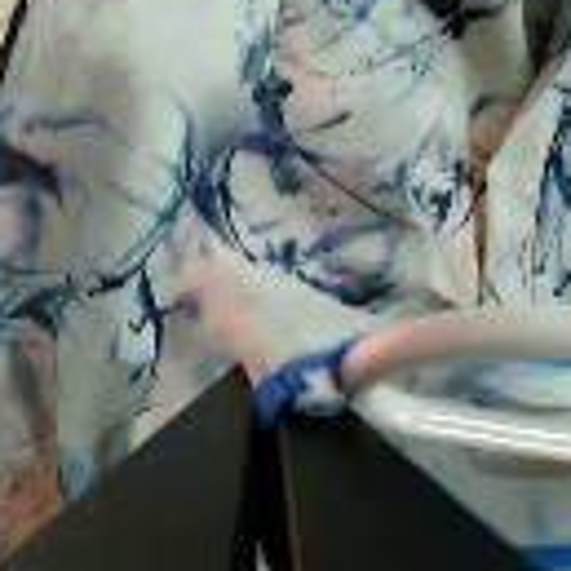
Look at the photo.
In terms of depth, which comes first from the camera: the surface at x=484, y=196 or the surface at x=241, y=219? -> The surface at x=241, y=219.
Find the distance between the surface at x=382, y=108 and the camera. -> Approx. 12.7 inches.
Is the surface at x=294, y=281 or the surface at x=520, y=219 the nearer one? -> The surface at x=294, y=281.
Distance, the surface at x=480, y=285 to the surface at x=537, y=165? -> Approx. 1.9 inches.
